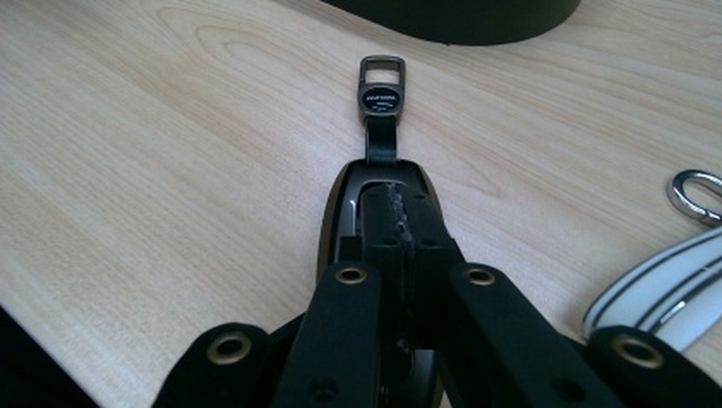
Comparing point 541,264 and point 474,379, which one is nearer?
point 474,379

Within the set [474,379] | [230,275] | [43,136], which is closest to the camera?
[474,379]

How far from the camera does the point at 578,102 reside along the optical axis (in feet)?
0.560

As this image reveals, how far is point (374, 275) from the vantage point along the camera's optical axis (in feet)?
0.238

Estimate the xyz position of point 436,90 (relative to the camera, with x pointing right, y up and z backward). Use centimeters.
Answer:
(3.5, 5.3, -17.4)

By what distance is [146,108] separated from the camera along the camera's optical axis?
0.166m

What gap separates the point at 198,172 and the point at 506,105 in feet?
0.449

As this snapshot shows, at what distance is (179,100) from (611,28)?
22.3 cm

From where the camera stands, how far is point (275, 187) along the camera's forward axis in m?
0.146

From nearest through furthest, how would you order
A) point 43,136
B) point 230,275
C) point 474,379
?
point 474,379, point 230,275, point 43,136

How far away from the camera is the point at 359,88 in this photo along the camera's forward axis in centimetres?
16.3

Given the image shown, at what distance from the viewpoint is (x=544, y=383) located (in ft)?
0.158

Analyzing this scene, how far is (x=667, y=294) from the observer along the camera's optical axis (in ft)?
0.363

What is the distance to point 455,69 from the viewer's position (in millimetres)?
181

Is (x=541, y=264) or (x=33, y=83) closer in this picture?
(x=541, y=264)

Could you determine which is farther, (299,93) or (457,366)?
(299,93)

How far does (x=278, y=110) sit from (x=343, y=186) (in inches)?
2.53

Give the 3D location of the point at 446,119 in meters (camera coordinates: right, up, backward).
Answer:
(0.038, 0.038, -0.165)

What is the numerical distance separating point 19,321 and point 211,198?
69mm

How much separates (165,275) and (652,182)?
0.189 meters

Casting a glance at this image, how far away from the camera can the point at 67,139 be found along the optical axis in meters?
0.156

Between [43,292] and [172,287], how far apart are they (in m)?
0.042

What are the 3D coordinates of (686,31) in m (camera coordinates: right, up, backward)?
(0.173, 0.091, -0.196)
